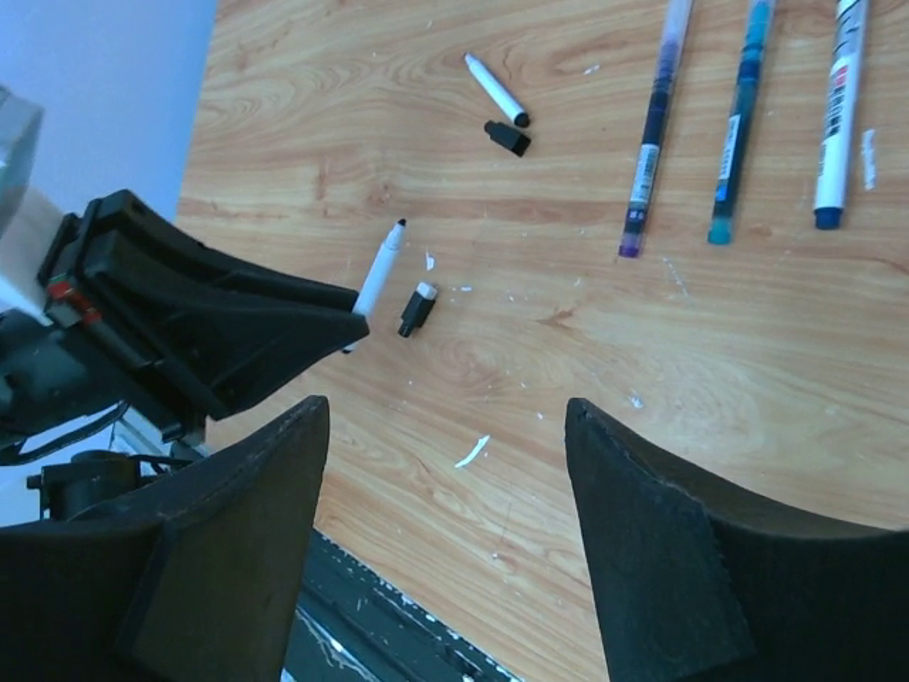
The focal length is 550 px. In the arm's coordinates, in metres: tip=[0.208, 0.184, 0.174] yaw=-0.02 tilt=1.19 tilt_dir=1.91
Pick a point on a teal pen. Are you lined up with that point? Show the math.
Teal pen: at (730, 152)
Going straight down, the gripper lands at: (655, 425)
Error right in the image ≈ 0.050 m
Error up in the image ≈ 0.125 m
Image right, in the arm's axes = (cos(yaw), sin(yaw)) = (cos(-0.02), sin(-0.02)) = (1.000, -0.020)
Image up, in the arm's axes = (-sin(yaw), cos(yaw)) = (0.020, 1.000)
Move = error right × image right + error up × image up = 0.050 × (1.000, -0.020) + 0.125 × (0.020, 1.000) = (0.053, 0.124) m
Target = tip + move = (0.208, 0.184) + (0.053, 0.124) = (0.261, 0.308) m
Length of the move = √(0.053² + 0.124²) = 0.135 m
Lined up (within 0.02 m)? 0.135 ≥ 0.02, so no
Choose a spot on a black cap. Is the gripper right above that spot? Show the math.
Black cap: at (503, 135)
Going straight down, the gripper lands at: (655, 425)
Error right in the image ≈ -0.079 m
Error up in the image ≈ 0.181 m
Image right, in the arm's axes = (cos(yaw), sin(yaw)) = (cos(-0.02), sin(-0.02)) = (1.000, -0.020)
Image up, in the arm's axes = (-sin(yaw), cos(yaw)) = (0.020, 1.000)
Move = error right × image right + error up × image up = -0.079 × (1.000, -0.020) + 0.181 × (0.020, 1.000) = (-0.075, 0.183) m
Target = tip + move = (0.208, 0.184) + (-0.075, 0.183) = (0.133, 0.367) m
Length of the move = √((-0.075)² + 0.183²) = 0.198 m
Lined up (within 0.02 m)? 0.198 ≥ 0.02, so no
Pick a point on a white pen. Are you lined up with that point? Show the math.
White pen: at (493, 88)
Going straight down, the gripper lands at: (655, 425)
Error right in the image ≈ -0.087 m
Error up in the image ≈ 0.219 m
Image right, in the arm's axes = (cos(yaw), sin(yaw)) = (cos(-0.02), sin(-0.02)) = (1.000, -0.020)
Image up, in the arm's axes = (-sin(yaw), cos(yaw)) = (0.020, 1.000)
Move = error right × image right + error up × image up = -0.087 × (1.000, -0.020) + 0.219 × (0.020, 1.000) = (-0.083, 0.221) m
Target = tip + move = (0.208, 0.184) + (-0.083, 0.221) = (0.125, 0.405) m
Length of the move = √((-0.083)² + 0.221²) = 0.236 m
Lined up (within 0.02 m)? 0.236 ≥ 0.02, so no
